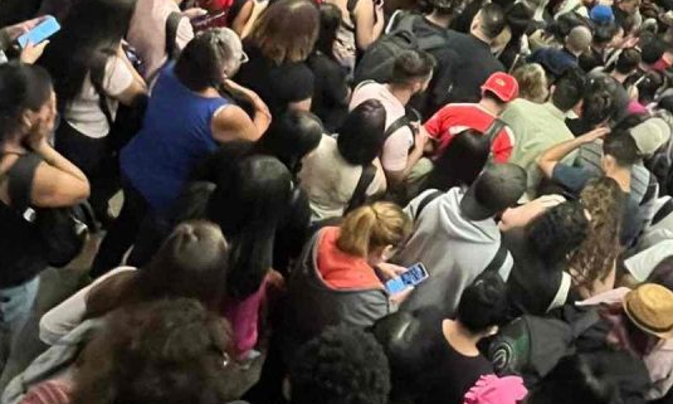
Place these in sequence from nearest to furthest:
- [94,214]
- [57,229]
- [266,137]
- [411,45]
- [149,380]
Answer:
[149,380] → [57,229] → [266,137] → [94,214] → [411,45]

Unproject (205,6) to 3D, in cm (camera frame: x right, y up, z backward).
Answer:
(-72, 108, -496)

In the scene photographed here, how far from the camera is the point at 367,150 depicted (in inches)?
148

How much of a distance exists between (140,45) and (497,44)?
3113 millimetres

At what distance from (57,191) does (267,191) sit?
67 cm

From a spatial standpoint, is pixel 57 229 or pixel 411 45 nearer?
pixel 57 229

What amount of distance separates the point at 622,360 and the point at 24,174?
7.91ft

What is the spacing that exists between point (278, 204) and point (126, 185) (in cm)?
106

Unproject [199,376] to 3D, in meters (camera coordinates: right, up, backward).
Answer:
(-0.31, -0.40, -2.13)

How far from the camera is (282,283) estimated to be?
11.9ft

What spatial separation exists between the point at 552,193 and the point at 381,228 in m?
1.95

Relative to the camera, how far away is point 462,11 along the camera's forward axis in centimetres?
637

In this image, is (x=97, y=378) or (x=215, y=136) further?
(x=215, y=136)

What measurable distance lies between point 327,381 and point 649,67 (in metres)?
6.80

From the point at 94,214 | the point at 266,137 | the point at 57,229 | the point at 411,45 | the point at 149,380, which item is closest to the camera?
the point at 149,380

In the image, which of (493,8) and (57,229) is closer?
(57,229)

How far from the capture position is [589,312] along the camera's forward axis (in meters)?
3.99

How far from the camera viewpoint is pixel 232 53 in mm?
3900

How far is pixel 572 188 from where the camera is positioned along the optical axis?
4.89 m

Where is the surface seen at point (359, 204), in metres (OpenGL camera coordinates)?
(0.10, -0.01, -3.91)

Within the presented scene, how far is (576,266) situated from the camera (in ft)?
14.0

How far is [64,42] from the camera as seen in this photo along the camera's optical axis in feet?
12.1

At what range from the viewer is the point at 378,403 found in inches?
94.7
